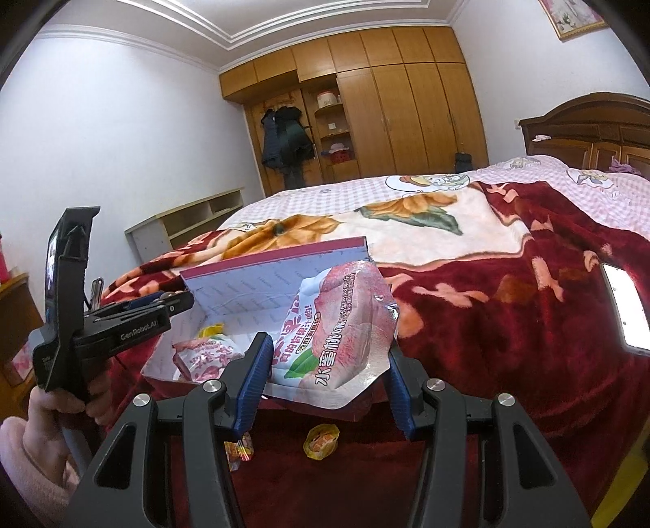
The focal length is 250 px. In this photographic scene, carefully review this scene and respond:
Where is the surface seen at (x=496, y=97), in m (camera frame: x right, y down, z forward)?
(1.701, -1.760, 1.574)

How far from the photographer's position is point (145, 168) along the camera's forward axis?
1434mm

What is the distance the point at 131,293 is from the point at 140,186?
5.044ft

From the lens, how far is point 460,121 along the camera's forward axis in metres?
2.146

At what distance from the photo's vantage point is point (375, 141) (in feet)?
8.073

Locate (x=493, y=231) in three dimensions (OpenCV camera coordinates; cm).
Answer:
(36.2, -9.1, 44.8)

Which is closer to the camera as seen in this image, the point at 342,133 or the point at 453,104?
the point at 453,104

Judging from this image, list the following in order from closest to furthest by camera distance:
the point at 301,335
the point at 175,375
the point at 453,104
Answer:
the point at 301,335, the point at 175,375, the point at 453,104

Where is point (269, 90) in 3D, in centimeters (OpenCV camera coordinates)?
(-75.7, -242.8, 260.7)

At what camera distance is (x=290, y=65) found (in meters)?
2.158

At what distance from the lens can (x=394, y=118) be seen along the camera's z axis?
90.56 inches

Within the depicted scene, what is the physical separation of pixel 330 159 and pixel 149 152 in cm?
215.6

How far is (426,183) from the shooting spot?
82.0cm

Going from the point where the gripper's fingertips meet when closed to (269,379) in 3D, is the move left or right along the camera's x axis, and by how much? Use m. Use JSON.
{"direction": "left", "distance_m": 0.027}

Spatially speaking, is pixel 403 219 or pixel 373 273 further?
pixel 403 219

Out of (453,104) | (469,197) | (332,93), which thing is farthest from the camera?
(332,93)

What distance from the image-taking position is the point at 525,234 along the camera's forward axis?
1.114ft

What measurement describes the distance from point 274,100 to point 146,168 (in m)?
2.203

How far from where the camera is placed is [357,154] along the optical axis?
2.580 meters

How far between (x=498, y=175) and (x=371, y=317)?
3.454ft

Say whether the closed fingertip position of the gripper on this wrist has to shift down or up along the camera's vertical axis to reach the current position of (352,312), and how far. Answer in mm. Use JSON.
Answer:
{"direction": "up", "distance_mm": 20}

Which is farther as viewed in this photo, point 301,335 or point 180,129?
point 180,129

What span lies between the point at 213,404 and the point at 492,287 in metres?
0.348

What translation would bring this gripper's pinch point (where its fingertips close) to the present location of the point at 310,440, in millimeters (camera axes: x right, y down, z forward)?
(-15, 108, 51)

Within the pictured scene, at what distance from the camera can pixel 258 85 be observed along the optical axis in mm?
2364

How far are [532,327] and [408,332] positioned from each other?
0.149m

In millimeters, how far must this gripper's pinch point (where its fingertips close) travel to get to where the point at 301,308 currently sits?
23
